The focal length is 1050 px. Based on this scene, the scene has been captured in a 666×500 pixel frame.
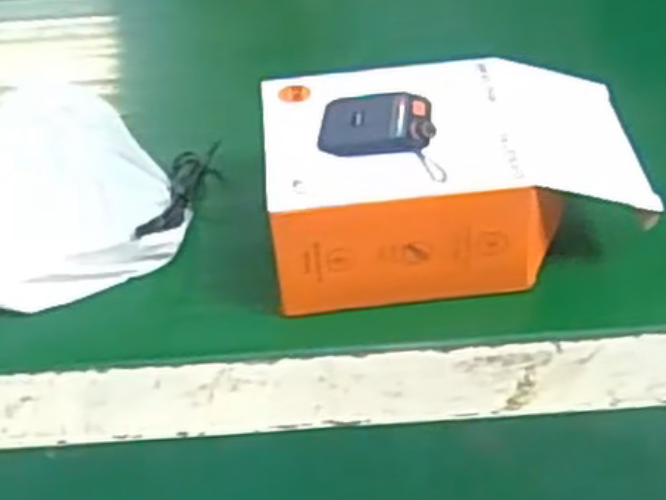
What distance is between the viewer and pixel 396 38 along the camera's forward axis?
2.879 feet

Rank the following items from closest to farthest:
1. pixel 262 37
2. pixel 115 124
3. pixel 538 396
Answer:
pixel 538 396, pixel 115 124, pixel 262 37

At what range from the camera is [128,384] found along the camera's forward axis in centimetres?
44.0

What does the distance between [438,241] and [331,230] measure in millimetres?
47

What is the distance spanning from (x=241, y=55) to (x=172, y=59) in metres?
0.058

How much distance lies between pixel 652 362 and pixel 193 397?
0.621ft

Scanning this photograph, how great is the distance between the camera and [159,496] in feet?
1.314

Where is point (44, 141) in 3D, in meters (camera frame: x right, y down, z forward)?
(-0.151, -0.057, 0.558)

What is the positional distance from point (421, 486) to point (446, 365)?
0.211ft

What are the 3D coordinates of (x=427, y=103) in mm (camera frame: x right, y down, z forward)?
(43, -67, 481)

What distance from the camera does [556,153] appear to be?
45.2 centimetres

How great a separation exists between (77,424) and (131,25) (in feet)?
1.680

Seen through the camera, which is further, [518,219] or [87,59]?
[87,59]

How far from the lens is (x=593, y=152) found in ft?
1.517

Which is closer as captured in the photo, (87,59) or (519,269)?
(519,269)

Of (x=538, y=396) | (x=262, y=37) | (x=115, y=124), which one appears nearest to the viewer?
(x=538, y=396)

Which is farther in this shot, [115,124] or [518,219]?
[115,124]

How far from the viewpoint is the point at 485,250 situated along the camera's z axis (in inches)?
17.88

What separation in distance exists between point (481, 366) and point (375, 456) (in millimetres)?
65

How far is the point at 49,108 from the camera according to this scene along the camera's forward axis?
1.831ft

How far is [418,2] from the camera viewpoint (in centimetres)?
86.0

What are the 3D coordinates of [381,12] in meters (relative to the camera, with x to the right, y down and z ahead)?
(0.040, -0.197, 0.871)

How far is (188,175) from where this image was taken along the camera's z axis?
1.805 feet
